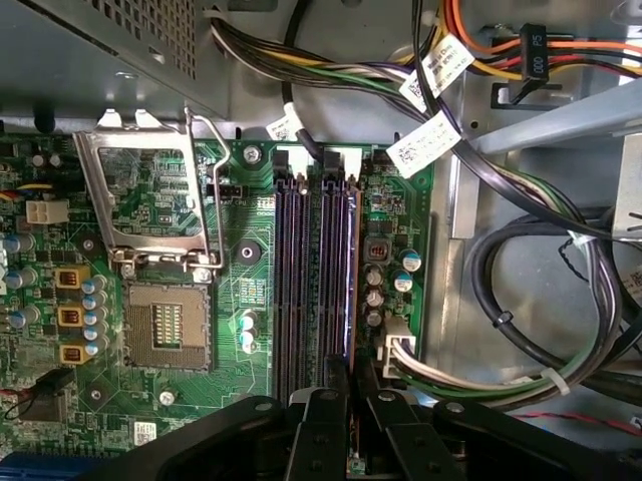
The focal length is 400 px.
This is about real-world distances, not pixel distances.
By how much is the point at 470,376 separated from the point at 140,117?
0.621ft

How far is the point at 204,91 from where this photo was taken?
5.85 inches

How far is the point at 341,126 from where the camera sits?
179mm

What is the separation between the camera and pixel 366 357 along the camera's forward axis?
0.160 meters

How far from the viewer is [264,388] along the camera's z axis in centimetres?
18.9

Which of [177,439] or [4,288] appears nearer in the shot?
[177,439]

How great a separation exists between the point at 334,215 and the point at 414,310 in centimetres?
5.7

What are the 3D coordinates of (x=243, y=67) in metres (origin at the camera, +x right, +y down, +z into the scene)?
(-0.035, -0.080, 0.177)

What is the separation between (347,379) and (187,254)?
0.088 meters

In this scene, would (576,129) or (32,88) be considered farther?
(32,88)

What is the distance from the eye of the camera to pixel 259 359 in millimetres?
187

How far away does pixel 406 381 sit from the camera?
166 mm

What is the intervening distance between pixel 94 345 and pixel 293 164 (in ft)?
0.411

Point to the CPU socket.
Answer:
[166,327]

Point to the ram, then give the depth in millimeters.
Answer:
(353, 271), 162 millimeters

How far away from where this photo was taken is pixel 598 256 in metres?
0.138

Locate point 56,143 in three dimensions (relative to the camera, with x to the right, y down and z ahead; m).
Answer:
(-0.119, -0.045, 0.177)

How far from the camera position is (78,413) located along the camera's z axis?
0.197 m

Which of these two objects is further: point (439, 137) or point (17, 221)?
point (17, 221)
